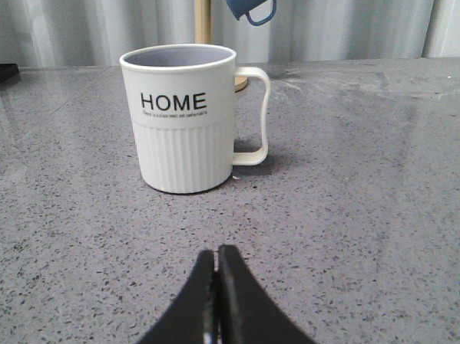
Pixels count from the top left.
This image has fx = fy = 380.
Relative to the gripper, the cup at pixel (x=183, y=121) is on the left.
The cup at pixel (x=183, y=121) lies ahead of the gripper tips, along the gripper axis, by 16 centimeters.
